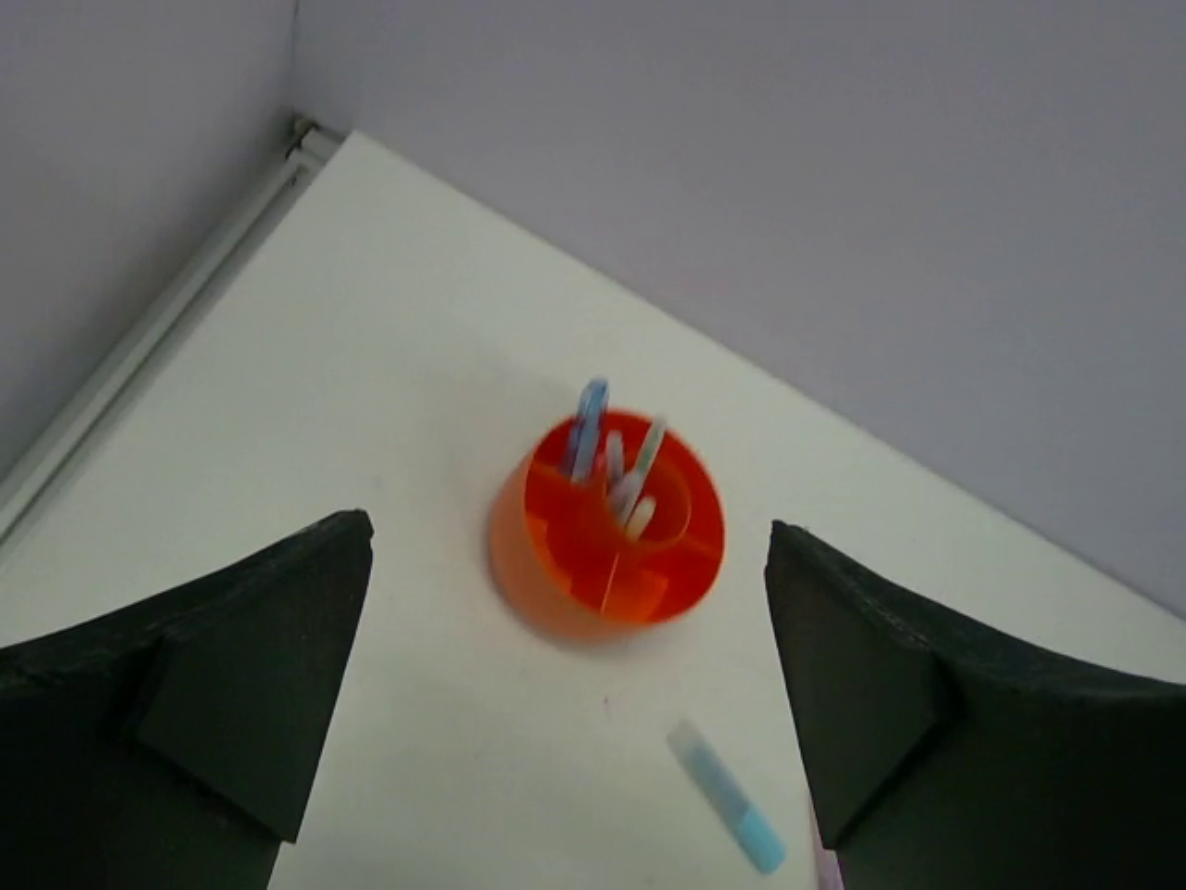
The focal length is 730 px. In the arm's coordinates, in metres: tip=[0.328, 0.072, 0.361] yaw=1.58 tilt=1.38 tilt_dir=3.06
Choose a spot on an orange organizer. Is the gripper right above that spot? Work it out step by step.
Orange organizer: at (606, 523)
Spot straight below the gripper: (329, 721)
Gap right in the image ≈ 0.129 m
Gap up in the image ≈ 0.110 m
Image right, in the arm's axes = (cos(yaw), sin(yaw)) = (cos(1.58), sin(1.58)) = (-0.009, 1.000)
Image up, in the arm's axes = (-sin(yaw), cos(yaw)) = (-1.000, -0.009)
Move = gap right × image right + gap up × image up = 0.129 × (-0.009, 1.000) + 0.110 × (-1.000, -0.009) = (-0.111, 0.128) m
Goal = tip + move = (0.328, 0.072) + (-0.111, 0.128) = (0.217, 0.200) m
Length of the move = √((-0.111)² + 0.128²) = 0.169 m
Lined up (within 0.02 m)? 0.169 ≥ 0.02, so no
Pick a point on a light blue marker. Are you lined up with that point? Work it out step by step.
Light blue marker: at (732, 805)
Spot straight below the gripper: (329, 721)
Gap right in the image ≈ 0.283 m
Gap up in the image ≈ -0.041 m
Image right, in the arm's axes = (cos(yaw), sin(yaw)) = (cos(1.58), sin(1.58)) = (-0.009, 1.000)
Image up, in the arm's axes = (-sin(yaw), cos(yaw)) = (-1.000, -0.009)
Move = gap right × image right + gap up × image up = 0.283 × (-0.009, 1.000) + (-0.041) × (-1.000, -0.009) = (0.038, 0.283) m
Goal = tip + move = (0.328, 0.072) + (0.038, 0.283) = (0.366, 0.355) m
Length of the move = √(0.038² + 0.283²) = 0.286 m
Lined up (within 0.02 m)? 0.286 ≥ 0.02, so no
